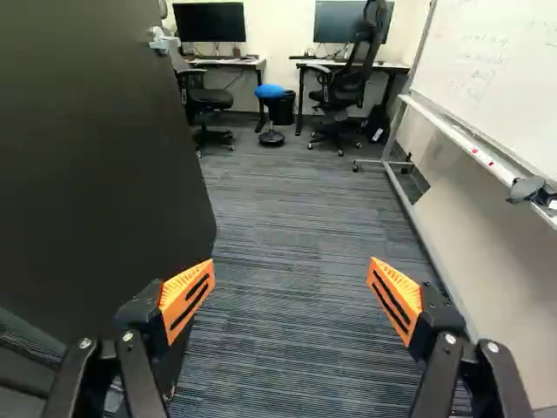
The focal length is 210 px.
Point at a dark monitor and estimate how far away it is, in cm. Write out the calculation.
Pixel: (202, 22)
Endpoints: (177, 22), (244, 22)
Size in the image = 244 - 177 = 67 px
Real size ≈ 79.8 cm
Distance from the camera = focal length * real size / size in the image = 210 * 79.8 / 67 = 250.1 cm
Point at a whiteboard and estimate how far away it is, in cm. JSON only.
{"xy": [486, 69], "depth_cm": 87.6}
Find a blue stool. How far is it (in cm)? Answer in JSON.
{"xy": [277, 97], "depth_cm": 215.7}
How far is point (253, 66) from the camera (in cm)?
231.6
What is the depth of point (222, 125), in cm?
297.7
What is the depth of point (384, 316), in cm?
102.2
